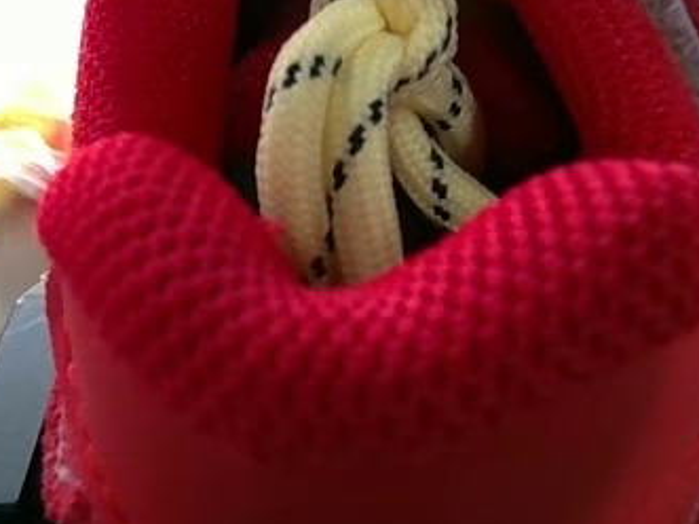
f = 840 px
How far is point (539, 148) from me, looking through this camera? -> 7.0 centimeters
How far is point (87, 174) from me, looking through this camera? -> 5.5 centimeters
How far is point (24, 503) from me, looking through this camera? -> 6.1 centimeters
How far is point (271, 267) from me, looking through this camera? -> 5.7 centimeters
